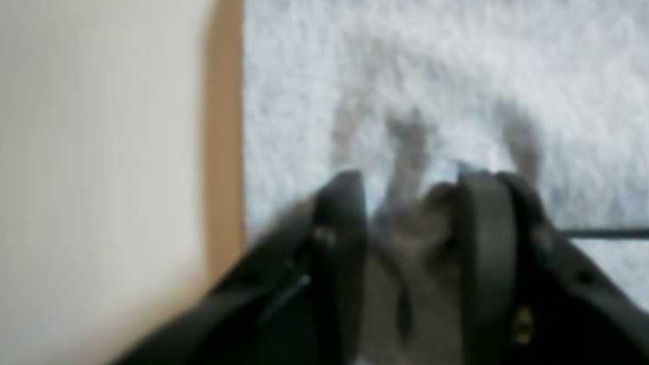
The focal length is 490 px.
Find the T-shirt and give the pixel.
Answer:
(646, 59)

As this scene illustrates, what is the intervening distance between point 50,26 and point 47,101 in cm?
2.5

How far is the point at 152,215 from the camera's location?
0.482 ft

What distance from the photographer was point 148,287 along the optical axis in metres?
0.141

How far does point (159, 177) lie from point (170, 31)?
0.045 metres

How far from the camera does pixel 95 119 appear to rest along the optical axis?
0.161 metres

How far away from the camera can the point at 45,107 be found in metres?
0.167

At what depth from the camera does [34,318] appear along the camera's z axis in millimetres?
148

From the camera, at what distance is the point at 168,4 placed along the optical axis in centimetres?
16.5

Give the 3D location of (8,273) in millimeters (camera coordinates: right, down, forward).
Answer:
(-86, 26, 154)

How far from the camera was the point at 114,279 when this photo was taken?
145 millimetres

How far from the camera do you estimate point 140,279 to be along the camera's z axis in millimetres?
142

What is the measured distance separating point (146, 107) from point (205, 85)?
0.062ft

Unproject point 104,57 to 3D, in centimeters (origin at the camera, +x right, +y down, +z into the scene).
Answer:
(-6.4, -3.7, 16.6)

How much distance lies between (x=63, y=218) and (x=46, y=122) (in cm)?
3.1
